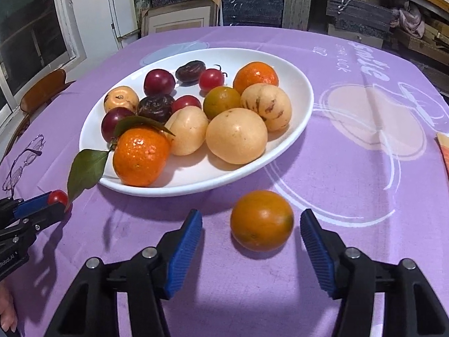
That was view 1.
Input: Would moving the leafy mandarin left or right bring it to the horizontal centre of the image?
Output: right
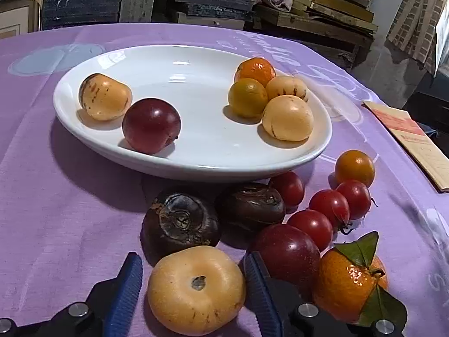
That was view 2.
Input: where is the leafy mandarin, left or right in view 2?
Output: right
